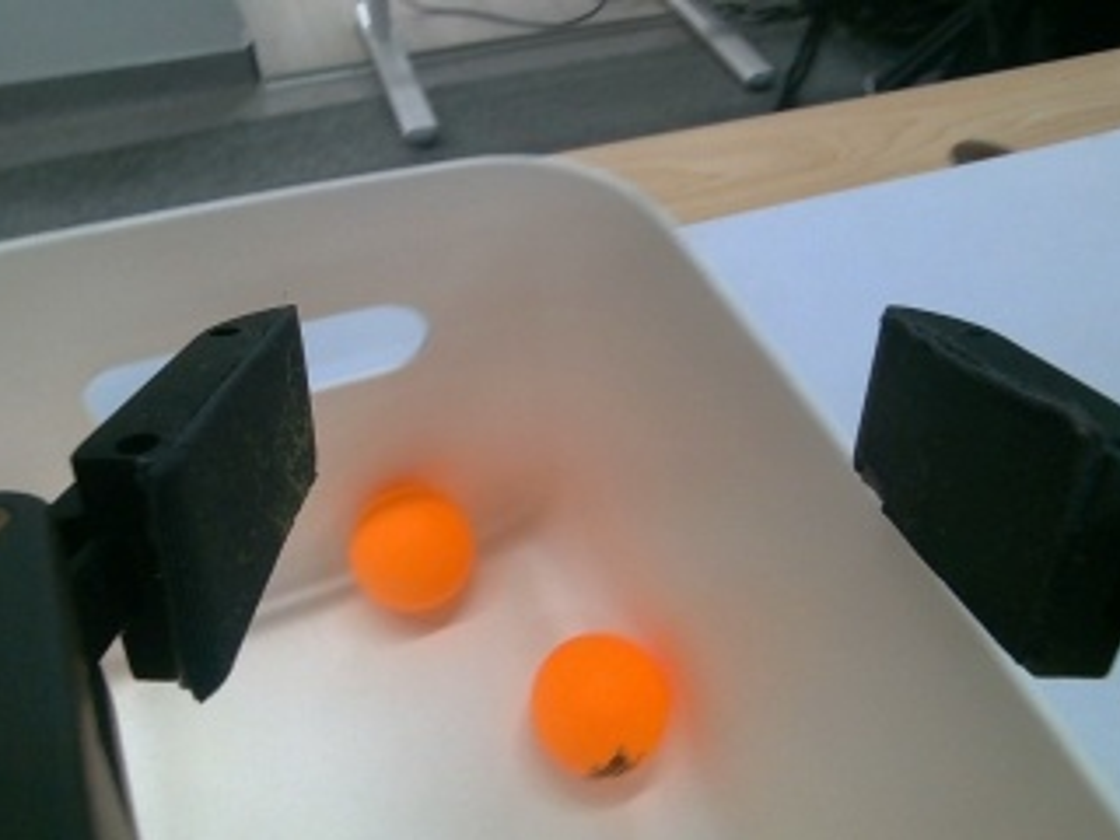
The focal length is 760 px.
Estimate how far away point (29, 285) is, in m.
0.151
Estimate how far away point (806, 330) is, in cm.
34.7
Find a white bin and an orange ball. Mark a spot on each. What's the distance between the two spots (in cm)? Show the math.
White bin: at (593, 407), depth ~ 21.6 cm
Orange ball: at (603, 698), depth ~ 21.5 cm
Gap in the image plane ~ 8.2 cm
Depth gap = 21.6 - 21.5 = 0.1 cm
Straight-line distance = sqrt(gap in the image plane**2 + depth gap**2) = sqrt(8.2**2 + 0.1**2) = 8.2 cm
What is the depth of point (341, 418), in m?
0.215
